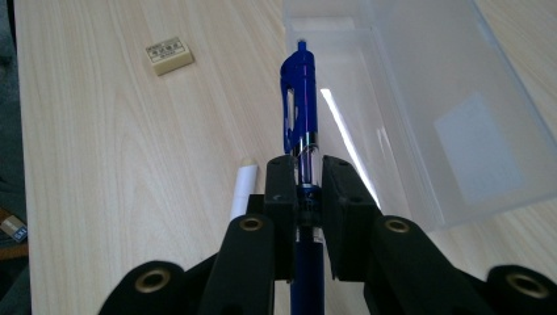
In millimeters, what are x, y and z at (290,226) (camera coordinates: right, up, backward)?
(3, -17, -71)

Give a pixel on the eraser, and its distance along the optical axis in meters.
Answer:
(168, 55), 0.228 meters

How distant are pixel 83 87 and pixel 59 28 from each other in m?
0.076

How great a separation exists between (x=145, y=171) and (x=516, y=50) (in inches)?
13.32

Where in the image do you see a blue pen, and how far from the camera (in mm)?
(300,104), 104 mm

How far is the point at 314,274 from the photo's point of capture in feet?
0.263

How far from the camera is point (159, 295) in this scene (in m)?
0.050

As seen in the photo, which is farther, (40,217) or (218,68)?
(218,68)

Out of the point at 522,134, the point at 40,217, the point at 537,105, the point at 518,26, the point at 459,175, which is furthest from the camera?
the point at 518,26

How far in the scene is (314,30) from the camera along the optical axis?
26.4 centimetres

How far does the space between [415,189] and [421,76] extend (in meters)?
0.078

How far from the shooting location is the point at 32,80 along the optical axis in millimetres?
227

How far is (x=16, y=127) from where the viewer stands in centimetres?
30.5

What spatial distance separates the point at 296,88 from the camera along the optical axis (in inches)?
4.27

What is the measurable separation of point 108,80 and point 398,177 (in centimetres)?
23.8

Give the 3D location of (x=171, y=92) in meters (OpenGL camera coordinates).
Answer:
(-0.085, 0.052, -0.228)

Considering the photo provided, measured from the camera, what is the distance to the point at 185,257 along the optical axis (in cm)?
17.5

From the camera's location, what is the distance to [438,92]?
17.9 cm

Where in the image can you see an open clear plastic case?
(432, 112)

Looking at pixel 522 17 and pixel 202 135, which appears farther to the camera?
pixel 522 17
